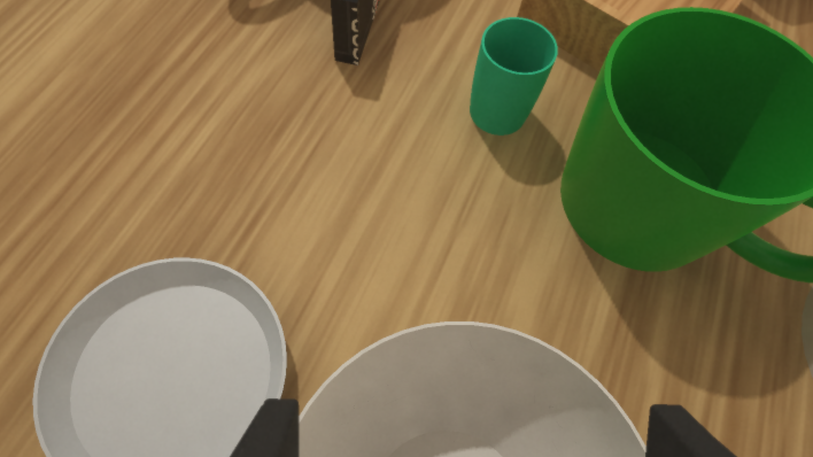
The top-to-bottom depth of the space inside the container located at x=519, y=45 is 4cm.
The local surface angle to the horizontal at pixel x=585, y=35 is 90°.
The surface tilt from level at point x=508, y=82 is 90°.
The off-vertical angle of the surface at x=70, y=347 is 32°.
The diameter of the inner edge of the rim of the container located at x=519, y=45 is 3cm.
